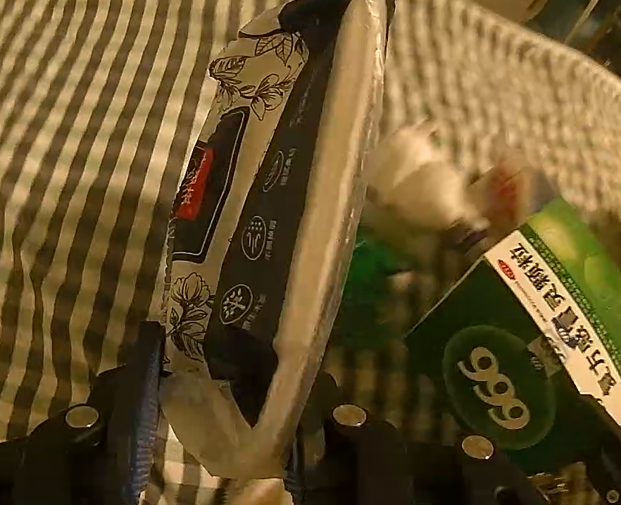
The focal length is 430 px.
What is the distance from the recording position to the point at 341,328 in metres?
0.233

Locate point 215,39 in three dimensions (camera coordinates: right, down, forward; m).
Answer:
(-0.064, -0.156, 0.285)

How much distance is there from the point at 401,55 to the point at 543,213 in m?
0.206

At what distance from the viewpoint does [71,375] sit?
18.1 cm

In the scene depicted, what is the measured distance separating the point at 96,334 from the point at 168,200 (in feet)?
0.281

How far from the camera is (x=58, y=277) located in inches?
7.66

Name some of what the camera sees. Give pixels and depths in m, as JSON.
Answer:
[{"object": "checked cloth", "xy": [3, 179], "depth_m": 0.207}]

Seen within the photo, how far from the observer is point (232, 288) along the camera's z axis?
0.087 metres

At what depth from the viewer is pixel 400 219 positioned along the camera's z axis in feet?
0.831

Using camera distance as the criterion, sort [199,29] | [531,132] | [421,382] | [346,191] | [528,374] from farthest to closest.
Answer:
[531,132]
[199,29]
[421,382]
[528,374]
[346,191]

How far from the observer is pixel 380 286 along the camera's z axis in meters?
0.245

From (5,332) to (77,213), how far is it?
0.077 meters

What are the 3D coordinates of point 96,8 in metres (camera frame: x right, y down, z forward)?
(-0.161, -0.195, 0.272)

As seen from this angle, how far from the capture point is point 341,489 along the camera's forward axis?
0.229 feet

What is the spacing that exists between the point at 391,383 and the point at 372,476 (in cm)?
17.1

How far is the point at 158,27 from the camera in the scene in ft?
0.917

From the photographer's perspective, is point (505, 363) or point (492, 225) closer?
point (505, 363)

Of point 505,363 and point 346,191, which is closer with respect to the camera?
point 346,191
